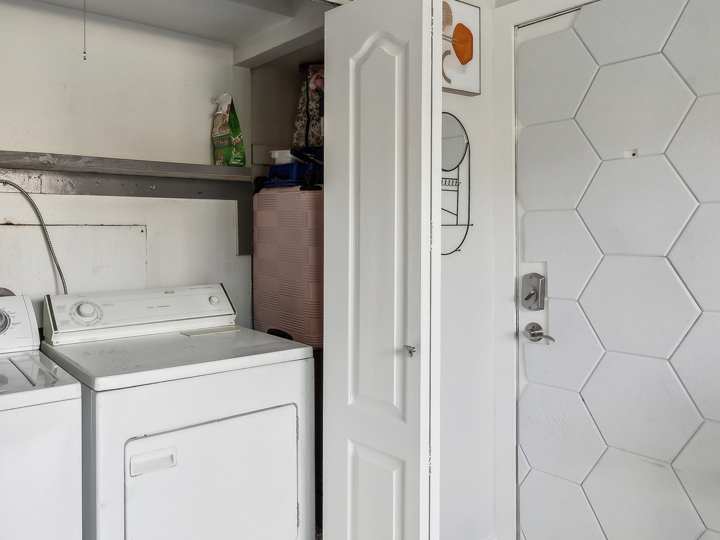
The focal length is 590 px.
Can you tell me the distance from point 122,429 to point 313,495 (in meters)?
0.75

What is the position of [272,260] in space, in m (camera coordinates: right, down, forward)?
(-0.35, -0.04, 2.32)

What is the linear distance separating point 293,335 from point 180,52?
1275 mm

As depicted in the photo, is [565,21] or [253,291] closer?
[565,21]

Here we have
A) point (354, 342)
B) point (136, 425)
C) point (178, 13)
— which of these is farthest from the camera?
point (178, 13)

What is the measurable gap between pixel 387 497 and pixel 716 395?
0.96 m

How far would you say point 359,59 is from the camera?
172 cm

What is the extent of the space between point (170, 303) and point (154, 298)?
6 cm

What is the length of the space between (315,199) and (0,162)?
105 cm

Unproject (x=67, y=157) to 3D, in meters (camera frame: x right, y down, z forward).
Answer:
(-0.99, -0.38, 1.87)

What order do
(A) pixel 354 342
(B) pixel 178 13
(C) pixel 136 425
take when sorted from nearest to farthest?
(C) pixel 136 425 < (A) pixel 354 342 < (B) pixel 178 13

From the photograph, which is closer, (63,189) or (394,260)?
(394,260)

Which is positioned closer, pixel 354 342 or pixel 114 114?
pixel 354 342

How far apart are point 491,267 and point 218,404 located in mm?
1151

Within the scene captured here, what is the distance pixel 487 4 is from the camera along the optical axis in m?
2.23

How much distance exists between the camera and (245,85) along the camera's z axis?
102 inches

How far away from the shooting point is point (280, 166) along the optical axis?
232cm

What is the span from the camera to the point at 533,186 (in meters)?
2.19

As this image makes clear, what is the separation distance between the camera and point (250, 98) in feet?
8.56

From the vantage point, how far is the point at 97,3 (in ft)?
6.60

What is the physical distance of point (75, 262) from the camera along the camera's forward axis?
82.0 inches

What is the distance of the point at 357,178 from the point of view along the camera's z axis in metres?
1.76

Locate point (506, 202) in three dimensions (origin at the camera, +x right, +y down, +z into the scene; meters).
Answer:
(0.53, -0.25, 2.26)
